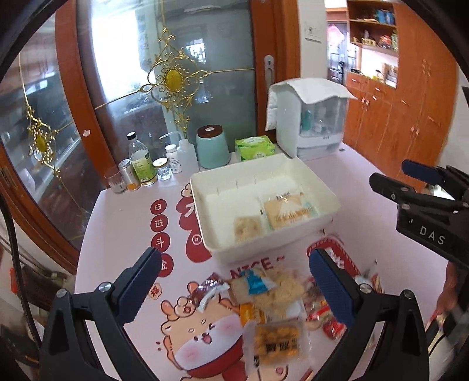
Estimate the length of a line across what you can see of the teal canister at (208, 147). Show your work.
Physical span ≈ 10.5 cm
Endpoints: (196, 150), (227, 143)
Span in the image = sqrt((227 - 196)^2 + (150 - 143)^2) = 32 px
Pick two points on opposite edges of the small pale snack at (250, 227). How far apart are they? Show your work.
Physical span ≈ 6.6 cm
Endpoints: (234, 230), (261, 226)
Span in the image = sqrt((261 - 234)^2 + (230 - 226)^2) = 27 px
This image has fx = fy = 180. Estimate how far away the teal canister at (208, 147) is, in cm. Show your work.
Distance from the camera = focal length * physical span / span in the image = 180 * 10.5 / 32 = 59.1 cm
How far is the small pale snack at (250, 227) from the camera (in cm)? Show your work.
Distance from the camera = focal length * physical span / span in the image = 180 * 6.6 / 27 = 44.0 cm
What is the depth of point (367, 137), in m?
1.555
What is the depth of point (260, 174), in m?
0.533
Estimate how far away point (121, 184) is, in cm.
56.1
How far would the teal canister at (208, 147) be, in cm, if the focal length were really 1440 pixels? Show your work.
Distance from the camera = focal length * physical span / span in the image = 1440 * 10.5 / 32 = 472.5 cm
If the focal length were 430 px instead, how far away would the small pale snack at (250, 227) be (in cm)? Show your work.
Distance from the camera = focal length * physical span / span in the image = 430 * 6.6 / 27 = 105.1 cm
